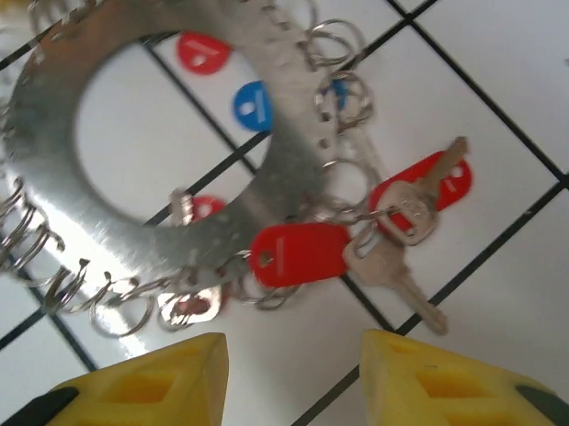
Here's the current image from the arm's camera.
The spot at (x=21, y=167) lies at roughly 15.3cm from the camera.
From the lens, the silver key located at (x=396, y=273) is about 14.7cm away.
In camera coordinates, the spot at (x=244, y=235) has a depth of 14.5cm.
The estimated distance from the silver key located at (x=396, y=273) to the spot at (x=118, y=47) is 15.5cm.
Judging by eye, the spot at (x=309, y=217) is 14.5cm from the camera.
The camera sees the spot at (x=400, y=135) at a depth of 15.7cm.
The spot at (x=468, y=179) sits 15.3cm from the camera.
